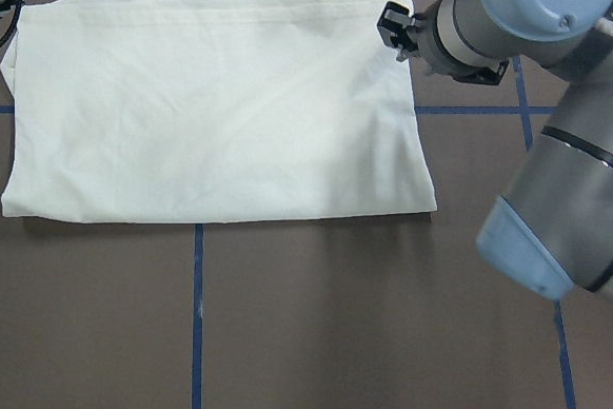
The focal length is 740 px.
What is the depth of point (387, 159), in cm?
86.1
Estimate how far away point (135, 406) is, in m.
0.775
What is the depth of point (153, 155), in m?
0.860
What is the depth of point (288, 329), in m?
0.802
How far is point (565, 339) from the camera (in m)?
0.806
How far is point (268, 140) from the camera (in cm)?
86.3
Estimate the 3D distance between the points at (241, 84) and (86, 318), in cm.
33.5
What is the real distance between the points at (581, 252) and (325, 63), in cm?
44.9
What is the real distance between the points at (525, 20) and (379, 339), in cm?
40.7
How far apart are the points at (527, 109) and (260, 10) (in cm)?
35.2
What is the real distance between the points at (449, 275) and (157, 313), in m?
0.330
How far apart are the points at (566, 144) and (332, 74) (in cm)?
39.3
